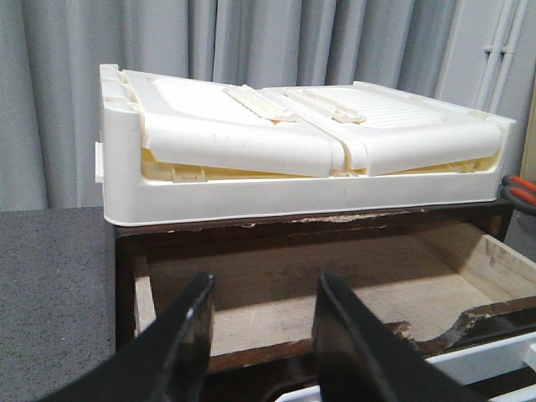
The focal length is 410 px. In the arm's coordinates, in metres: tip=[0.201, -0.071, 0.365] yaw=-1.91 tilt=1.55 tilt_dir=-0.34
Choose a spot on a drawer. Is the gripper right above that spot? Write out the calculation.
Drawer: at (436, 280)
Going straight down, the gripper lands: below the image
Offset right in the image ≈ 0.180 m
Offset up in the image ≈ 0.238 m
Image right, in the arm's axes = (cos(yaw), sin(yaw)) = (cos(-1.91), sin(-1.91)) = (-0.333, -0.943)
Image up, in the arm's axes = (-sin(yaw), cos(yaw)) = (0.943, -0.333)
Move = offset right · image right + offset up · image up = 0.180 · (-0.333, -0.943) + 0.238 · (0.943, -0.333) = (0.164, -0.249) m
Target = tip + move = (0.201, -0.071) + (0.164, -0.249) = (0.365, -0.320) m
Distance to move = √(0.164² + (-0.249)²) = 0.298 m
Lined up (within 0.02 m)? 0.298 ≥ 0.02, so no
